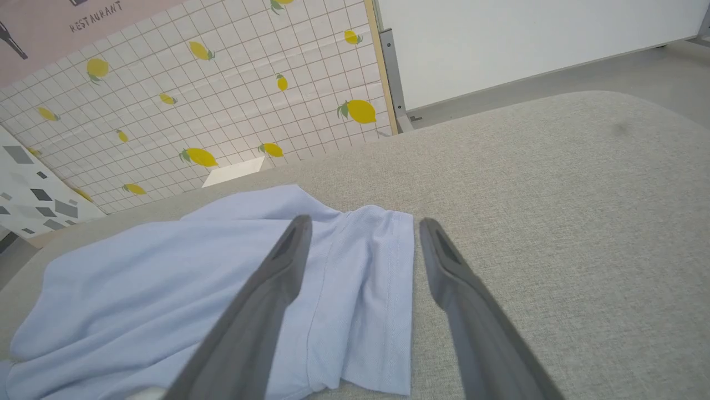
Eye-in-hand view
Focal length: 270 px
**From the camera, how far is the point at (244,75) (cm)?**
Estimated at 73.7 centimeters.

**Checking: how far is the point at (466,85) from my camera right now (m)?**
The depth is 0.957 meters.

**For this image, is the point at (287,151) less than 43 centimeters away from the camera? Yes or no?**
No.

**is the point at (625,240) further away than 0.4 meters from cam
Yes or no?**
No.

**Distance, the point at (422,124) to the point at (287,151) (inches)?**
About 20.0 inches, straight-line.

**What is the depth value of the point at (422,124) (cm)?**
Somewhere near 102.0 centimeters.

